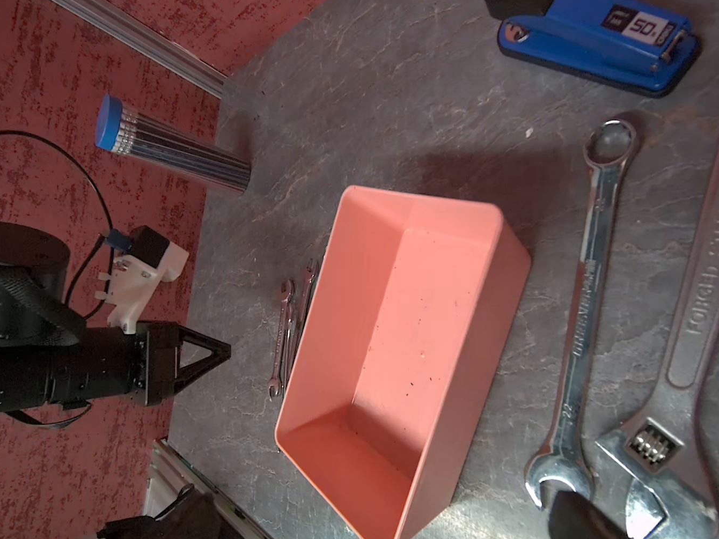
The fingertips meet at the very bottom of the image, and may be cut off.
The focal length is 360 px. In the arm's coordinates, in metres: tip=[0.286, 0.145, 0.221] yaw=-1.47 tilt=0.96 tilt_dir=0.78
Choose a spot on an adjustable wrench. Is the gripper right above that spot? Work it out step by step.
Adjustable wrench: at (699, 285)
Where the gripper would land: (583, 446)
Error right in the picture ≈ 0.074 m
Error up in the picture ≈ 0.092 m
Picture right, in the arm's axes = (cos(yaw), sin(yaw)) = (cos(-1.47), sin(-1.47)) = (0.101, -0.995)
Picture up, in the arm's axes = (-sin(yaw), cos(yaw)) = (0.995, 0.101)
Move = error right × picture right + error up × picture up = 0.074 × (0.101, -0.995) + 0.092 × (0.995, 0.101) = (0.099, -0.064) m
New position = tip + move = (0.286, 0.145) + (0.099, -0.064) = (0.385, 0.081) m
Distance to move = √(0.099² + (-0.064)²) = 0.118 m
Lined up (within 0.02 m)? 0.118 ≥ 0.02, so no
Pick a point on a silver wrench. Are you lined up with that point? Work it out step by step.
Silver wrench: at (585, 306)
Where the gripper would land: (583, 446)
Error right in the picture ≈ 0.012 m
Error up in the picture ≈ 0.089 m
Picture right, in the arm's axes = (cos(yaw), sin(yaw)) = (cos(-1.47), sin(-1.47)) = (0.101, -0.995)
Picture up, in the arm's axes = (-sin(yaw), cos(yaw)) = (0.995, 0.101)
Move = error right × picture right + error up × picture up = 0.012 × (0.101, -0.995) + 0.089 × (0.995, 0.101) = (0.090, -0.003) m
New position = tip + move = (0.286, 0.145) + (0.090, -0.003) = (0.376, 0.142) m
Distance to move = √(0.090² + (-0.003)²) = 0.090 m
Lined up (within 0.02 m)? 0.090 ≥ 0.02, so no
